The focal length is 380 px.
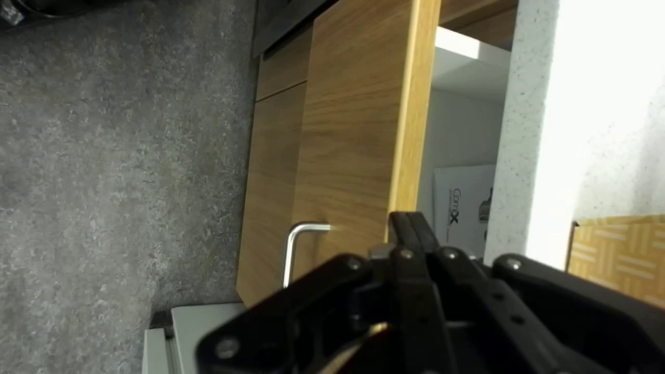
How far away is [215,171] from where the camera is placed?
1005 millimetres

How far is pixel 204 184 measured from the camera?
39.22 inches

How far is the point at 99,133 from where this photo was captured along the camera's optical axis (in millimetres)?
887

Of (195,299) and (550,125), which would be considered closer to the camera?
(550,125)

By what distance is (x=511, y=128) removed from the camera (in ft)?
0.747

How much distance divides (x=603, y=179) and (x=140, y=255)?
0.977 metres

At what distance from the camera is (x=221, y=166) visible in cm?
101.0

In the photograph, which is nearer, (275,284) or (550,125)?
(550,125)

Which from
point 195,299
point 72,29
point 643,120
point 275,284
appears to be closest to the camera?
point 643,120

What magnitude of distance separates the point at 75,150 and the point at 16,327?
41.6 cm

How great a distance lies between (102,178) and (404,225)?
0.941 metres

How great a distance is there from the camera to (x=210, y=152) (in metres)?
0.995

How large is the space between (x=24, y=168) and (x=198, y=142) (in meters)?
0.366

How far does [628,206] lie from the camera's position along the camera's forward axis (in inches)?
9.64

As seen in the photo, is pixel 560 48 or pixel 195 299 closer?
pixel 560 48

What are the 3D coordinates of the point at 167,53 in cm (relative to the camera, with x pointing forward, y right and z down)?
(93.2, -40.6, -32.9)

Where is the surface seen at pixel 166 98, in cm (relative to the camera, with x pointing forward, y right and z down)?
(94.0, -41.2, -22.0)

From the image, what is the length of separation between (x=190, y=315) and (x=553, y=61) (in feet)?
3.120

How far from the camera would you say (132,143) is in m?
0.918

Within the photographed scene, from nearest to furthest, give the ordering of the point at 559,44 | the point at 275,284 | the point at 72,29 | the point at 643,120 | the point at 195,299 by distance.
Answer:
the point at 559,44 → the point at 643,120 → the point at 275,284 → the point at 72,29 → the point at 195,299

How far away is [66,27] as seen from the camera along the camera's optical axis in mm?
844

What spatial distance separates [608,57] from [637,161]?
0.234ft

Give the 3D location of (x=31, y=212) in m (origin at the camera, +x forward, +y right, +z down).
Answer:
(0.846, -0.670, 0.056)
